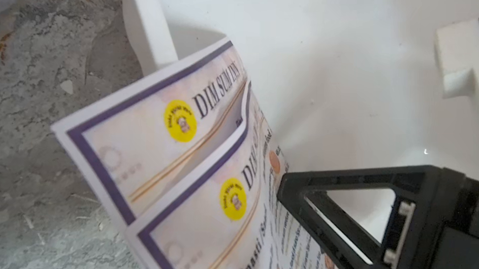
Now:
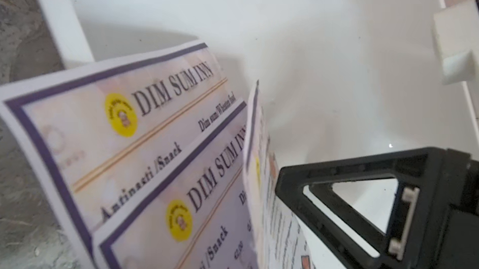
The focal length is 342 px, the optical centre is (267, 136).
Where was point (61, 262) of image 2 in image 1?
[120, 238]
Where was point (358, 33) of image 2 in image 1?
[398, 40]
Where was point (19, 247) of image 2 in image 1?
[86, 221]
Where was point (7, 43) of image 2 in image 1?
[85, 36]
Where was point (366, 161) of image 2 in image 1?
moved
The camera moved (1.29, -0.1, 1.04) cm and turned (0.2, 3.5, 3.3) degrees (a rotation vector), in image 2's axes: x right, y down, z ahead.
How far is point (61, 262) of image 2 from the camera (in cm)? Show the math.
Same point in image 1: (120, 238)
Lens distortion: small, but non-square pixels can throw off triangulation
Depth ≈ 15.3 cm
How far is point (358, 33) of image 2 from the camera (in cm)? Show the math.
Same point in image 1: (398, 40)
Lens distortion: small, but non-square pixels can throw off triangulation
Depth ≈ 28.2 cm
